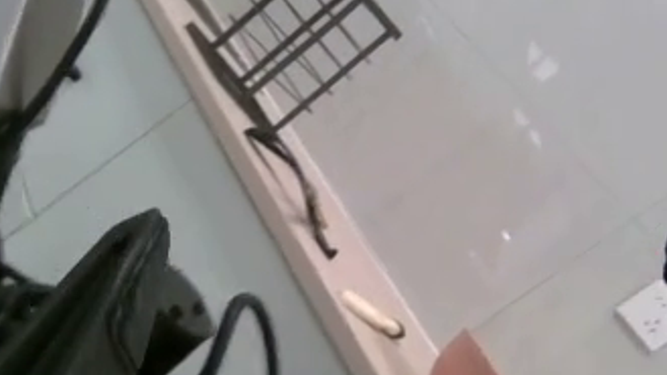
In the depth comparison of the spot at pixel (459, 191) and the spot at pixel (193, 155), the closer one is the spot at pixel (193, 155).
In the real scene, the spot at pixel (219, 197) and the spot at pixel (349, 195) are separated by 68.4 centimeters, point to point.
The z-distance from the camera to the spot at pixel (349, 195) is 130.8 centimeters.
